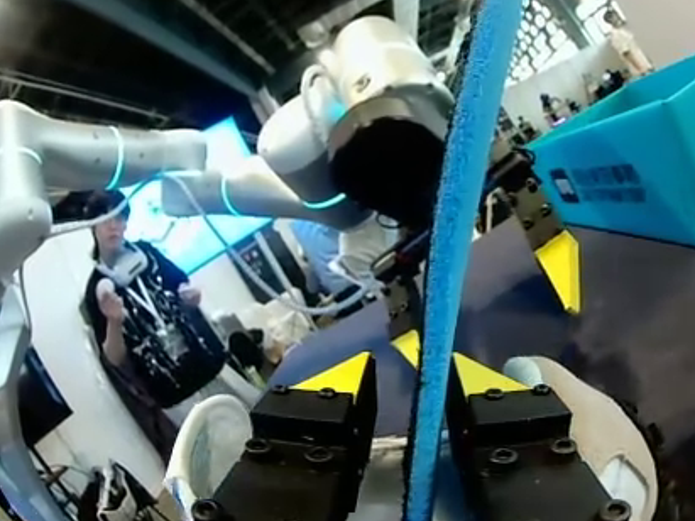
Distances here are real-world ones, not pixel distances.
the spot at pixel <379, 367> → the spot at pixel <276, 82> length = 7.02 m
the spot at pixel <134, 90> → the spot at pixel <274, 263> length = 3.64 m
the spot at pixel <139, 56> → the spot at pixel <323, 249> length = 4.09 m
farther from viewpoint the spot at pixel <134, 90> vs the spot at pixel <185, 156> = The spot at pixel <134, 90>
the spot at pixel <379, 367> distance from viewpoint = 0.48 m
